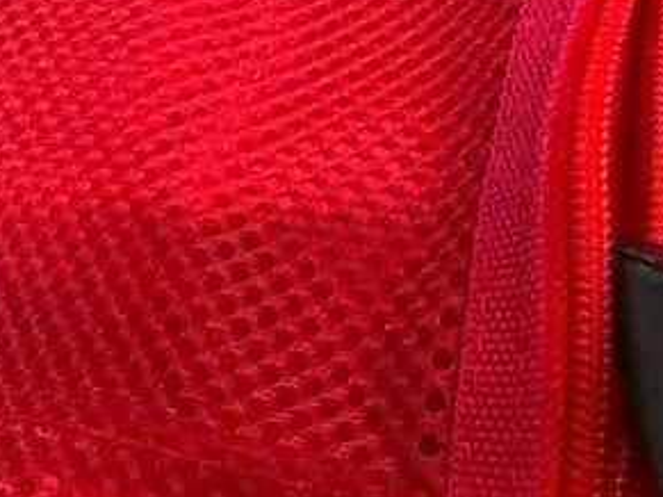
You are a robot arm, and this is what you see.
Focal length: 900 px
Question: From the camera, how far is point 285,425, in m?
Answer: I'd say 0.099 metres.

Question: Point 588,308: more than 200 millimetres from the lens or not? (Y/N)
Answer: N

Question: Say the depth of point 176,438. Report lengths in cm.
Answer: Its depth is about 10.1 centimetres.

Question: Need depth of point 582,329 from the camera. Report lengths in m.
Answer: About 0.095 metres from the camera.

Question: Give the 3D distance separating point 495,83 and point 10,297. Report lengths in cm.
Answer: 6.7 centimetres or so.

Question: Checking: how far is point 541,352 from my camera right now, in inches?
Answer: 3.7 inches.

